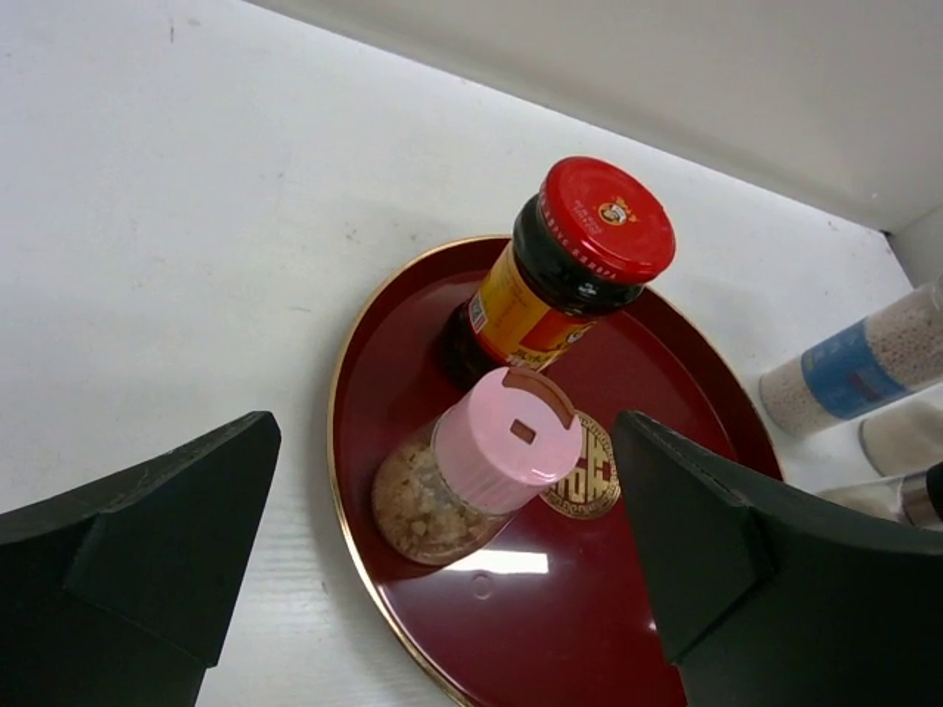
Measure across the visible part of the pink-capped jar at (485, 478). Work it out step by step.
Actual span ~ 4.6 cm
Endpoints: (437, 420), (514, 513)
Apparent span = sqrt((514 - 437)**2 + (513 - 420)**2) = 121 px
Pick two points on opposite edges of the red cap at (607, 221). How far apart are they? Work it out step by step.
Actual span ~ 6.3 cm
Endpoints: (553, 166), (659, 273)
Apparent span = sqrt((659 - 553)**2 + (273 - 166)**2) = 151 px
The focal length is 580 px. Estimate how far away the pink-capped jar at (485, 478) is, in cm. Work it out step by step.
Distance = focal length * actual span / apparent span = 580 * 4.6 / 121 = 22.0 cm
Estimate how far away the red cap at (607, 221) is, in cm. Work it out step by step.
Distance = focal length * actual span / apparent span = 580 * 6.3 / 151 = 24.2 cm
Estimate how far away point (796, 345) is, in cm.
50.7
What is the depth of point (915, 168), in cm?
65.3
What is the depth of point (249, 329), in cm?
30.4
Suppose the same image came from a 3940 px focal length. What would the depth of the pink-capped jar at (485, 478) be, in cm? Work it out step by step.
Distance = focal length * actual span / apparent span = 3940 * 4.6 / 121 = 149.8 cm
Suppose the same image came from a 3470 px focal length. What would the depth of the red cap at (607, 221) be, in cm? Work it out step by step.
Distance = focal length * actual span / apparent span = 3470 * 6.3 / 151 = 144.8 cm
